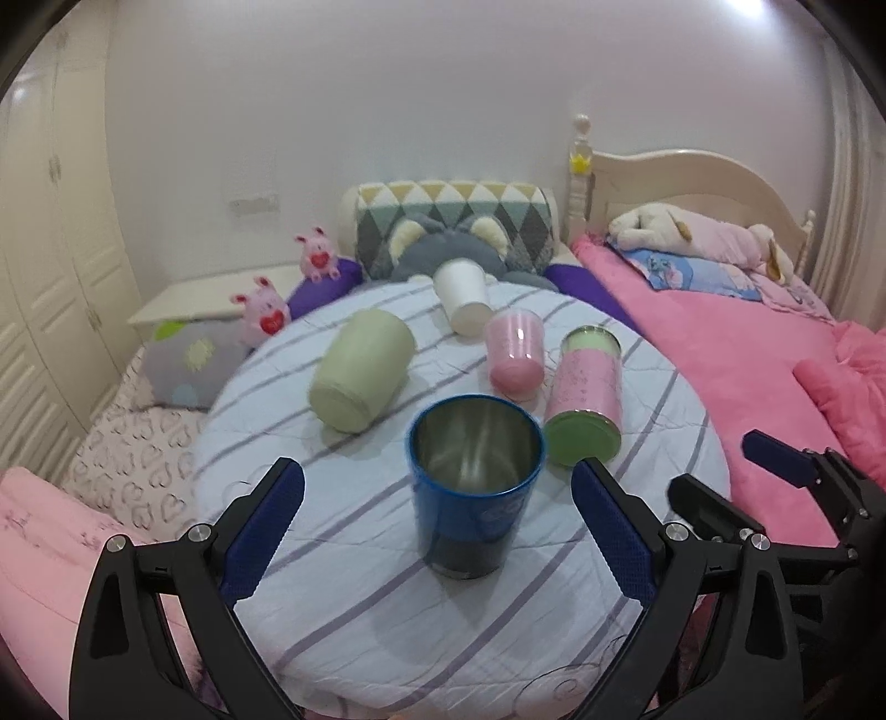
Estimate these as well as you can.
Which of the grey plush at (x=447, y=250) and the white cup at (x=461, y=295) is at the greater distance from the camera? The grey plush.
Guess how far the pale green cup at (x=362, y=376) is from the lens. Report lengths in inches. Approx. 10.8 in.
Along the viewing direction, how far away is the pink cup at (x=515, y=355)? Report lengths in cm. Approx. 30.3 cm.
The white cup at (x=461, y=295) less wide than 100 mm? Yes.
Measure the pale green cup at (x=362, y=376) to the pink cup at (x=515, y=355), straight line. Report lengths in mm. Approx. 135 mm.
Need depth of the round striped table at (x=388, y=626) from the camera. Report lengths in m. Approx. 0.160 m.
